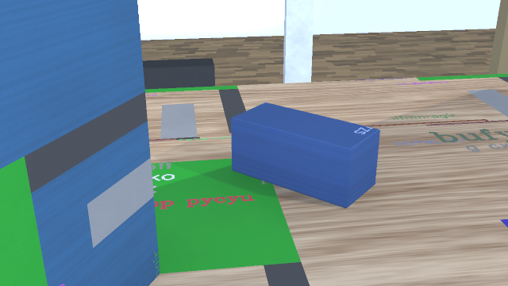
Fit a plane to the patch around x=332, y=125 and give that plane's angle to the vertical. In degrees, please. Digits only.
90
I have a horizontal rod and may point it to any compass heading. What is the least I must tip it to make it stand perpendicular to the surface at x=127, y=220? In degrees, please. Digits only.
0
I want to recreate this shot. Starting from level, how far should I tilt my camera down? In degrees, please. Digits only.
23
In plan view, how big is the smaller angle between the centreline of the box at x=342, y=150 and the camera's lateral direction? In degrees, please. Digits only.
37
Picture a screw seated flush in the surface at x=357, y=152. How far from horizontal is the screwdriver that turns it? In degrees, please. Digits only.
0
